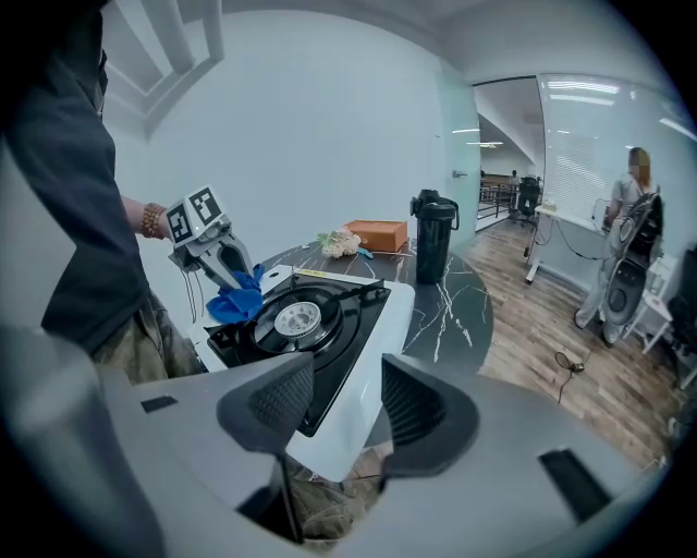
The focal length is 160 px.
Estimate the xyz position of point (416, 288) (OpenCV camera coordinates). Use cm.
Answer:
(16.1, 3.0, 38.2)

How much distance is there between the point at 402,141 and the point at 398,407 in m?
1.680

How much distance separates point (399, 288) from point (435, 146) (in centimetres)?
189.2

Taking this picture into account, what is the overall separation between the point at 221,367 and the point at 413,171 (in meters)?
1.747

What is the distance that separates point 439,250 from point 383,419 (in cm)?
33.5

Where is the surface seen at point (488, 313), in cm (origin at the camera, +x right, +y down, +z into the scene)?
(28.2, 7.6, 27.3)

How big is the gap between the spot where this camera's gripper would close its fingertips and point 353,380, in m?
0.060

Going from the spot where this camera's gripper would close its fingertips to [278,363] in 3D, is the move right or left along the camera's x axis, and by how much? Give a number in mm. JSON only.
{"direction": "left", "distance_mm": 34}

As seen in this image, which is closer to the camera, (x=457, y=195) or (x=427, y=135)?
(x=427, y=135)

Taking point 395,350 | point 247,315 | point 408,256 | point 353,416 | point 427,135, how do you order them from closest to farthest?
point 353,416, point 395,350, point 247,315, point 408,256, point 427,135

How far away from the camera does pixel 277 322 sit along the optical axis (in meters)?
0.224

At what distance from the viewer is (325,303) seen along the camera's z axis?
0.804 ft

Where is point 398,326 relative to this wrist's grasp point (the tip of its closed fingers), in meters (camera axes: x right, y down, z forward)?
(0.068, 0.011, 0.093)

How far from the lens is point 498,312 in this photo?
1143mm

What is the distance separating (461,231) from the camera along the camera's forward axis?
2036 mm

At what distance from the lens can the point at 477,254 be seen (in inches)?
78.34

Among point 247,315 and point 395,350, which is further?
point 247,315

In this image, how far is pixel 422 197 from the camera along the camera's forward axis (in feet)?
1.001

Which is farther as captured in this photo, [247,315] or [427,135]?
[427,135]

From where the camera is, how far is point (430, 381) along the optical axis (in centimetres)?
6.7

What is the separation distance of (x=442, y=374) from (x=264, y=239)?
0.968 meters

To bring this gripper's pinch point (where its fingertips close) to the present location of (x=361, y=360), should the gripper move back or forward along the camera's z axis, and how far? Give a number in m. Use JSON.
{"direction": "forward", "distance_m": 0.054}

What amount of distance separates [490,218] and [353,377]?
4630 millimetres

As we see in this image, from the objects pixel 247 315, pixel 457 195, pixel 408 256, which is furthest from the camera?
pixel 457 195

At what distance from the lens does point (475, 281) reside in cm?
36.5

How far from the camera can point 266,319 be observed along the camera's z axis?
0.759 feet

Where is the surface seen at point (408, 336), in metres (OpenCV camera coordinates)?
(0.103, 0.106, 0.270)
